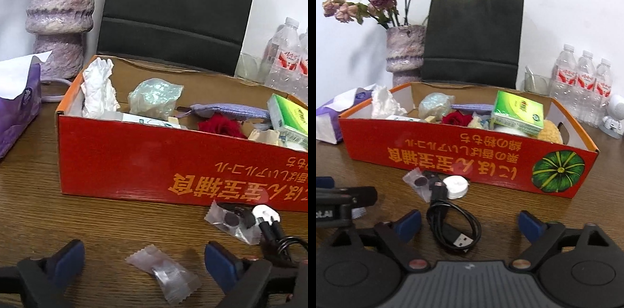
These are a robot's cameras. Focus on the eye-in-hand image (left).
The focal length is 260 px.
Q1. Compare the depth of the surface at (17, 21) and the vase at (61, 15); which is closer to the camera? Answer in a sentence.
A1. Looking at the surface at (17, 21) and the vase at (61, 15), what sits nearer the lens is the vase at (61, 15).

Q2. Tell me the distance from the camera to the black paper bag at (179, 12). Answer in a sentence.
A2. The black paper bag at (179, 12) sits 410 millimetres from the camera.

Q3. Hey, which is nearer the camera, the surface at (14, 149) or the surface at (125, 289)? Answer in a sentence.
A3. Depth-wise, of the surface at (14, 149) and the surface at (125, 289), the nearer is the surface at (125, 289).

Q4. Please tell me the depth of the surface at (86, 282) as seen from the camera. Answer in a sentence.
A4. The camera is separated from the surface at (86, 282) by 141 millimetres.

Q5. I need to know which is nearer the camera, the surface at (14, 63) or the surface at (200, 232). Answer in a sentence.
A5. Between the surface at (14, 63) and the surface at (200, 232), the lens is nearest to the surface at (200, 232).

Q6. does the camera sit more than 400 millimetres from the surface at (99, 203)
A6. Nope

